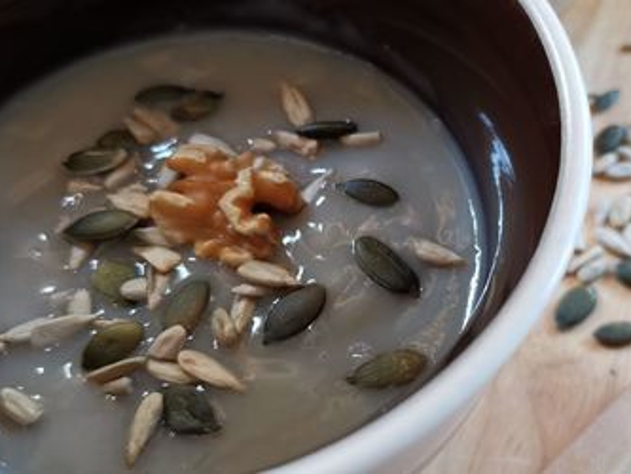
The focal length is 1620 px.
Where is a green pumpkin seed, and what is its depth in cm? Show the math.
Position in the image: (389, 370)
Edge pixels: (347, 382), (427, 359)
Size in pixels = √((427 − 347)² + (382 − 359)²) = 83 px
Actual size ≈ 1.2 cm
Distance from the camera = focal length × actual size / size in pixels = 1620 × 1.2 / 83 = 23.4 cm
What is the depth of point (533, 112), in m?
0.253
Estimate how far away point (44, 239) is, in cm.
26.9
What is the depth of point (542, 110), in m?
0.249
